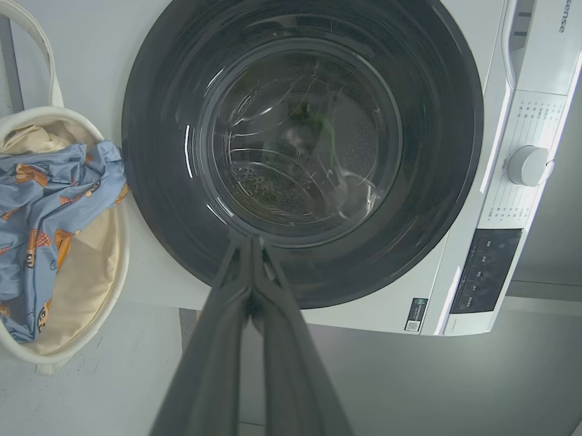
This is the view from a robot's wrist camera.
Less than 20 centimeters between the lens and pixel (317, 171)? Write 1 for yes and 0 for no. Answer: 0
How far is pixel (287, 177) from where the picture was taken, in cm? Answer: 48.0
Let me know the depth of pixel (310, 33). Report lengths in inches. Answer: 15.4
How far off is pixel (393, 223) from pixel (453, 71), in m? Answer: 0.206
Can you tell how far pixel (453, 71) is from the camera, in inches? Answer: 14.6
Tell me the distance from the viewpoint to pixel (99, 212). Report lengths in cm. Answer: 37.0
